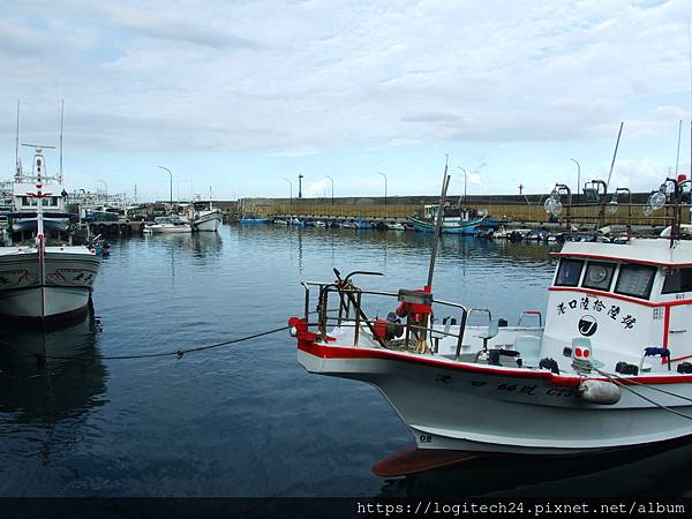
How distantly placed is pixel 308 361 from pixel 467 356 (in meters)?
3.81

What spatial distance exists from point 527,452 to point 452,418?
1733 mm

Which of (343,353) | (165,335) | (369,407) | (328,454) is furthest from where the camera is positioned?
(165,335)

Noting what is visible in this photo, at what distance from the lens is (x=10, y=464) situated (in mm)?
11398

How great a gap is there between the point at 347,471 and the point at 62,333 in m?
16.0

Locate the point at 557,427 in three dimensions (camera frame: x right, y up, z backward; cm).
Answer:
(397, -315, -1065)

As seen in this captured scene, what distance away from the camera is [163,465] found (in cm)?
1142

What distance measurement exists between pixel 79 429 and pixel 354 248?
50695mm

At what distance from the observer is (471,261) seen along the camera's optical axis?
50312mm

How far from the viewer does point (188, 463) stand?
37.8 feet

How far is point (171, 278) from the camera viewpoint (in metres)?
38.3

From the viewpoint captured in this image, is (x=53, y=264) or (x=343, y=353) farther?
(x=53, y=264)

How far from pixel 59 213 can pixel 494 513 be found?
86.0 ft

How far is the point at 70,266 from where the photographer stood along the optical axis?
2338 centimetres

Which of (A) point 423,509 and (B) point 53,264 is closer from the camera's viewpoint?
(A) point 423,509

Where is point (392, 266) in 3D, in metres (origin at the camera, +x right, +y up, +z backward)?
(3.74, -0.60, -45.47)

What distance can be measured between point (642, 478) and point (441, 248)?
5255 cm

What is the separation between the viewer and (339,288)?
31.9ft

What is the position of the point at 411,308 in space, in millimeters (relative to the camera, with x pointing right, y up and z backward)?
(1141, -858, -9945)

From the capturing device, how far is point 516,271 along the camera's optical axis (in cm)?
4291

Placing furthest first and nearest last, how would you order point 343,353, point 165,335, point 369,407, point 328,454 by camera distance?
point 165,335 > point 369,407 > point 328,454 > point 343,353

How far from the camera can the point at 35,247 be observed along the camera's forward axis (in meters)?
23.2

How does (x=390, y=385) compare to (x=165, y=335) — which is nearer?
(x=390, y=385)
